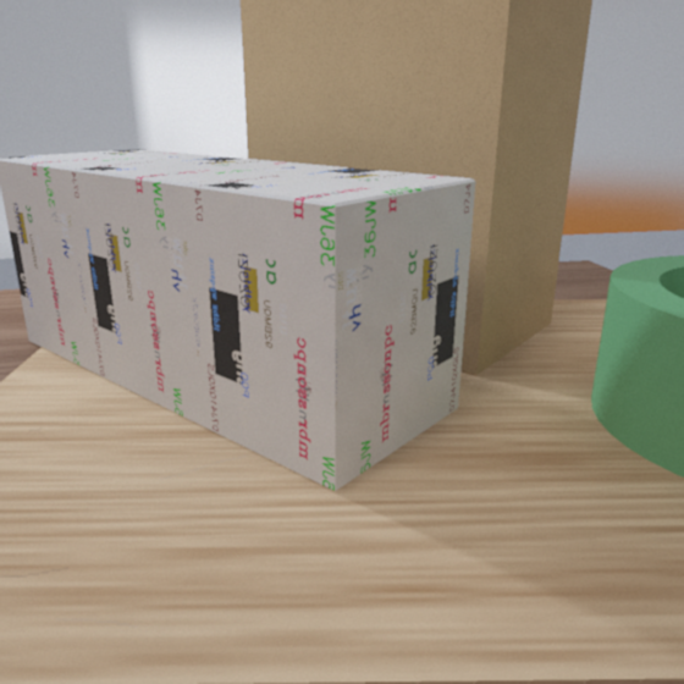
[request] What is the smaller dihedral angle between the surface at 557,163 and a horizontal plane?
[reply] 90 degrees
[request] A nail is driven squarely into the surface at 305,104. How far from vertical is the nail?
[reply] 90 degrees
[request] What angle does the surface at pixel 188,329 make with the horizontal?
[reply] 90 degrees
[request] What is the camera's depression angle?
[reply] 21 degrees
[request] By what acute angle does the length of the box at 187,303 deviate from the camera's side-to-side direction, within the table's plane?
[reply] 40 degrees
